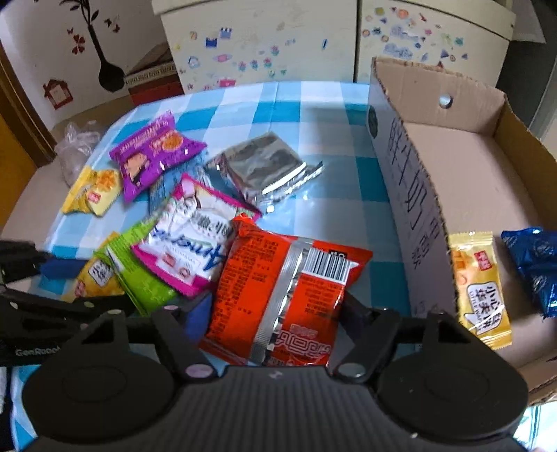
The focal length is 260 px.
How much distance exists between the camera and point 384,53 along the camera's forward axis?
0.892 ft

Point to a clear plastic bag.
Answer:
[77,146]

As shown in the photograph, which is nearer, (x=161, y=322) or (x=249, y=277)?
(x=161, y=322)

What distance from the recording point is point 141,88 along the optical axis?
482 millimetres

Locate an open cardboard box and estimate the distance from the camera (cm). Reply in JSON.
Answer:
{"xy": [418, 216], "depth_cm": 13.7}

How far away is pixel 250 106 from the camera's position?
30.0 centimetres

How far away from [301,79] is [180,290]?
32.6 cm

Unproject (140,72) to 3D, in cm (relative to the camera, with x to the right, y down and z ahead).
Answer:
(-30.6, -36.8, 44.7)

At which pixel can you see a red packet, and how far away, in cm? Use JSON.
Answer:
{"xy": [279, 271], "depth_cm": 12.7}

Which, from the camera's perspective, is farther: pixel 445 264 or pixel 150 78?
pixel 150 78

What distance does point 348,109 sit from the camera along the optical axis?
0.920 ft

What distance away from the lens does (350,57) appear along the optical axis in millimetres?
288

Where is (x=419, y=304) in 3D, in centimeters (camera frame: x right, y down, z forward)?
(8.4, 4.1, 13.1)

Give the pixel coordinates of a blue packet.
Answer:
[536,268]

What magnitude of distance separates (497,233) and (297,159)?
18.7 centimetres

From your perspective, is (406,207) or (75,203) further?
(75,203)

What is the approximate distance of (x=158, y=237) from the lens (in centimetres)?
16.4

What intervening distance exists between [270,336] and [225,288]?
0.034 m

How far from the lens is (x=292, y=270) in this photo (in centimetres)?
12.6

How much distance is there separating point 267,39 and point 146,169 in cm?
23.6

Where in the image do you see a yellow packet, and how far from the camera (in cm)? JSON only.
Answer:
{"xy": [480, 296], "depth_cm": 12.0}

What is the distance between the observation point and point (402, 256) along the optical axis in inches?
6.56
